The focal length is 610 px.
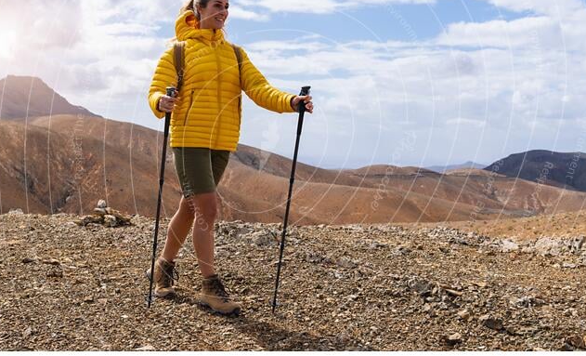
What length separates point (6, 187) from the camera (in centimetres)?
4565

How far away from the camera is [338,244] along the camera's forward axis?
29.4 feet

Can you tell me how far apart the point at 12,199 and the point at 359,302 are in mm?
43680

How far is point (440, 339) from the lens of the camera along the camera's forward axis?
5.38m

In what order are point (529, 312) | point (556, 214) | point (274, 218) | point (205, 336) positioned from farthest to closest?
point (274, 218) > point (556, 214) > point (529, 312) > point (205, 336)

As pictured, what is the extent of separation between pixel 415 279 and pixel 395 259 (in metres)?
1.79

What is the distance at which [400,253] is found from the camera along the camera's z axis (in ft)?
29.1

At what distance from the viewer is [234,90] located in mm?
5506

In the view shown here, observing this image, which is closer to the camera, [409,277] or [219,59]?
[219,59]

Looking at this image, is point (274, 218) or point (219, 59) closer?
point (219, 59)

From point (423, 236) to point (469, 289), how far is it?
16.8 ft

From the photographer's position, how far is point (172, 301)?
19.2 feet

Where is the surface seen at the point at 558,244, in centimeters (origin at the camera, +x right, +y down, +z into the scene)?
(518, 130, 1223)

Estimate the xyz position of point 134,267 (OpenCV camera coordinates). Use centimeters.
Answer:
(-188, 106, 722)

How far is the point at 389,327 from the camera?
18.3 ft

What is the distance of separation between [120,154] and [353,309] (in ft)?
190

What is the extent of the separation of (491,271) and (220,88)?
16.7 ft

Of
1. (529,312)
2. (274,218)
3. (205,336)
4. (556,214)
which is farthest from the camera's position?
(274,218)

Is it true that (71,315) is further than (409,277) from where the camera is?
No

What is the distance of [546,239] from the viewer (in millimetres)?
13018

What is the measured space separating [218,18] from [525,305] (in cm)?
411

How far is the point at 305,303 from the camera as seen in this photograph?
238 inches

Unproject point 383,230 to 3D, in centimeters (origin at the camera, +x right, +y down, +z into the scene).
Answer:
(178, 105, 1225)
